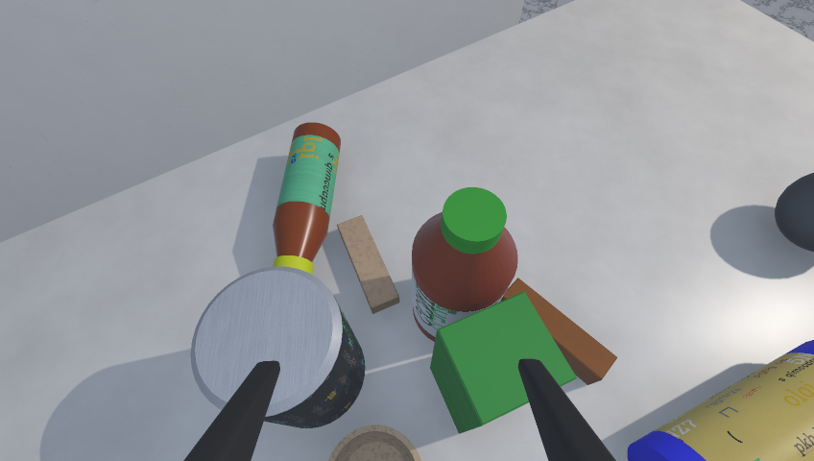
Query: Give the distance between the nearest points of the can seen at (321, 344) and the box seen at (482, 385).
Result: 5cm
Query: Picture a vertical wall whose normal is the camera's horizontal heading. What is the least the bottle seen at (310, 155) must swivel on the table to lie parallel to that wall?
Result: 88°
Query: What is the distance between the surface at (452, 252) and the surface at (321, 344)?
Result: 8cm
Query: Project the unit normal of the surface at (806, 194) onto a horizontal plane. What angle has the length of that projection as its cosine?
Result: 26°
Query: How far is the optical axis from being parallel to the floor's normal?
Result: 29°
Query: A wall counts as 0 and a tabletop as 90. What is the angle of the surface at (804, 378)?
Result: 46°
